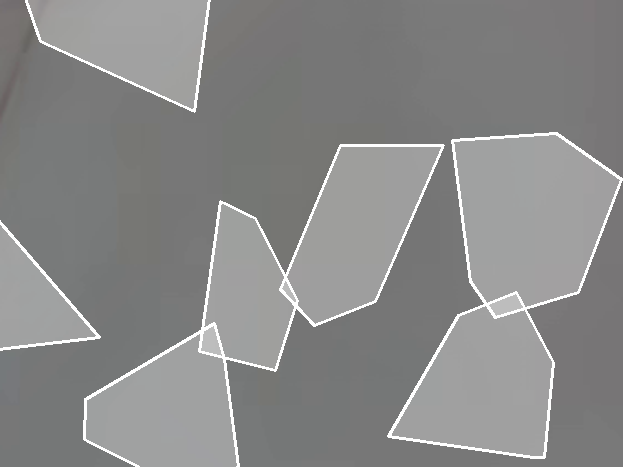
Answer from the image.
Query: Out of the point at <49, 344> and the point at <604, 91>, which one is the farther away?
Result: The point at <49, 344>
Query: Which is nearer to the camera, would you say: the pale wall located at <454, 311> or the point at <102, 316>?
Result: The pale wall located at <454, 311>
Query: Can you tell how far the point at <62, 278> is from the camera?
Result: 41.5 cm
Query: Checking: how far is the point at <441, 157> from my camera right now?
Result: 33.1 cm
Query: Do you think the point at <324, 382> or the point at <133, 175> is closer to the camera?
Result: The point at <324, 382>
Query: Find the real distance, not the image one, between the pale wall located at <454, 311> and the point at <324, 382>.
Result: 3.8 cm
